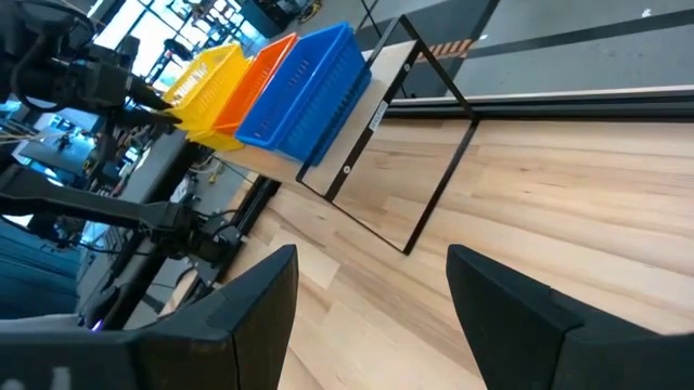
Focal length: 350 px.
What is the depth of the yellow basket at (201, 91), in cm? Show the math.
True size ≈ 14.6 cm
Edge pixels: (181, 119), (241, 50)
Apparent size = √((241 - 181)² + (119 - 50)²) = 91 px
Distance from the camera = focal length × true size / apparent size = 350 × 14.6 / 91 = 56.2 cm
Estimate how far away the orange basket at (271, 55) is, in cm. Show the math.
True size ≈ 16.0 cm
Edge pixels: (220, 131), (283, 38)
Apparent size = √((283 - 220)² + (131 - 38)²) = 112 px
Distance from the camera = focal length × true size / apparent size = 350 × 16.0 / 112 = 50.0 cm
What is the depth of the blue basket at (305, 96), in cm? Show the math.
True size ≈ 14.4 cm
Edge pixels: (275, 150), (353, 34)
Apparent size = √((353 - 275)² + (150 - 34)²) = 140 px
Distance from the camera = focal length × true size / apparent size = 350 × 14.4 / 140 = 36.0 cm
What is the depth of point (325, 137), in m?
0.37
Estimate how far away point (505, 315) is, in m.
0.07
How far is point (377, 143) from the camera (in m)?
0.59
